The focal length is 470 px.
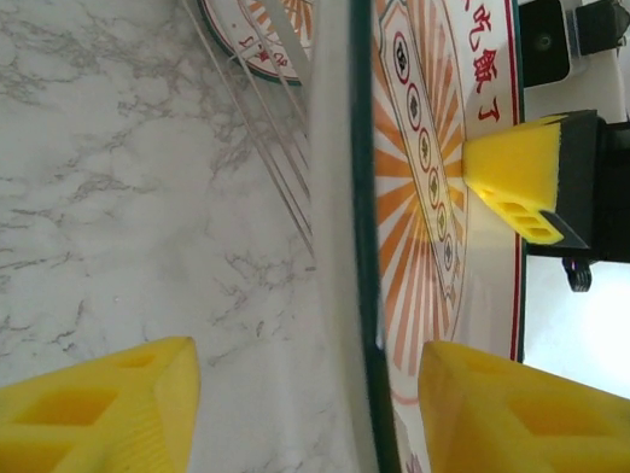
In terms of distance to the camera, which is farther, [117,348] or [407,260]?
[117,348]

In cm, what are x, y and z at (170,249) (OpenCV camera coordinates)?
(-10.0, 0.9, 32.6)

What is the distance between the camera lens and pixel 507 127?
196 mm

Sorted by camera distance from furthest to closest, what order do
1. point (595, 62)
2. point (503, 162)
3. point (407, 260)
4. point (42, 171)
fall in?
point (42, 171) → point (595, 62) → point (503, 162) → point (407, 260)

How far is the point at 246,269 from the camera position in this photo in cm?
38.6

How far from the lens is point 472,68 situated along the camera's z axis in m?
0.18

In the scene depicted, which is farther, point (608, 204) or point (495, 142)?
point (608, 204)

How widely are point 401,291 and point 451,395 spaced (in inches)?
1.48

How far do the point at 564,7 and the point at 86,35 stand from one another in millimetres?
300

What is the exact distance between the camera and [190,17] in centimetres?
43.5

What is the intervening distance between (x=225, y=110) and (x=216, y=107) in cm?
1.3

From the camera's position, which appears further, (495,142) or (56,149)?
(56,149)

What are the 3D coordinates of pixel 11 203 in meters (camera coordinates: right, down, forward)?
(-0.160, -0.017, 0.244)

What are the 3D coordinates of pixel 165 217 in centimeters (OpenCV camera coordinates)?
(-10.5, -1.3, 33.1)

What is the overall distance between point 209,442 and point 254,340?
84 millimetres

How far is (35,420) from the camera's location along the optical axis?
0.07 meters

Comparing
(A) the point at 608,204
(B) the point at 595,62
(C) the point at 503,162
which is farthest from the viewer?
(B) the point at 595,62

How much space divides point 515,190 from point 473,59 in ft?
0.17

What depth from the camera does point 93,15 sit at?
0.34m

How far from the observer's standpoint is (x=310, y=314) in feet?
1.45

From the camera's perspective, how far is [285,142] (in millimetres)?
508

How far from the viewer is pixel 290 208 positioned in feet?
1.51

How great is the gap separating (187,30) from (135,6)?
5.7 centimetres
